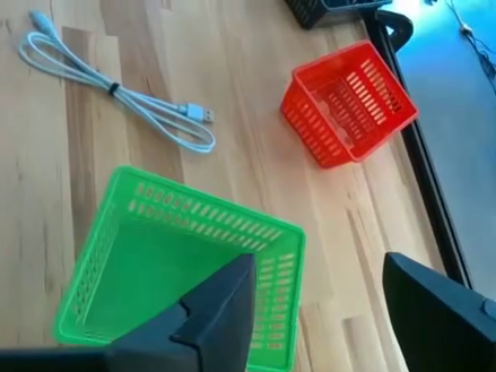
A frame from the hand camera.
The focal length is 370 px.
Find the gripper displacement, left-right and up-down in the camera view, that aligns it with the red basket at x=347, y=105.
a: 6 cm to the right and 1 cm up
b: 6 cm to the left and 1 cm up
a: 6 cm to the right and 1 cm up
How far away does the red basket at x=347, y=105 sit from the point where this was shot?
a: 78 cm
b: 47 cm
c: 29 cm
d: 18 cm
b: 47 cm
7 cm forward along the gripper axis — would that still leave it short of the green basket at x=168, y=232?
a: Yes
b: No
a: Yes
Which way should I jog the tool to line it up with the green basket at x=168, y=232, left or right?
a: left
b: right
a: left
